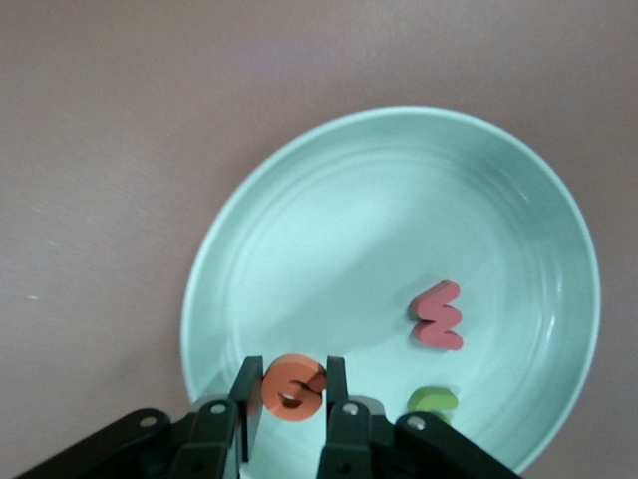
Prompt: please estimate depth for the green plate at (299, 210)
(Use "none" if it's out of view.)
Response: 178 mm.

Prompt: Find the depth of the surface at (620, 96).
Response: 205 mm.

